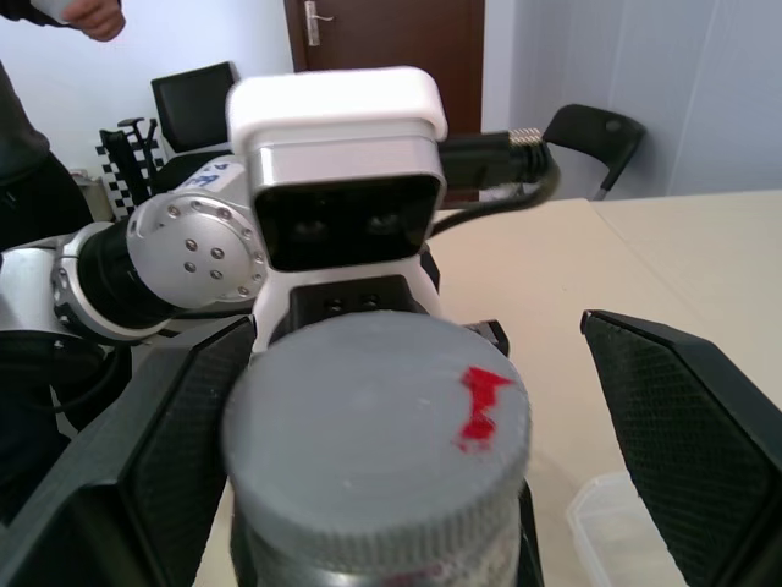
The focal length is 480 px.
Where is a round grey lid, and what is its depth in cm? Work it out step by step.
Pixel: (375, 431)
Edge pixels: (225, 450), (530, 431)
Size in the image = √((530 - 225)² + (450 - 431)²) = 306 px
True size ≈ 4.5 cm
Depth = focal length · true size / size in the image = 480 · 4.5 / 306 = 7.1 cm
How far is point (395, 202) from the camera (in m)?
0.103
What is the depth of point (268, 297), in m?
0.141
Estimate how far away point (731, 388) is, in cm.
6.5
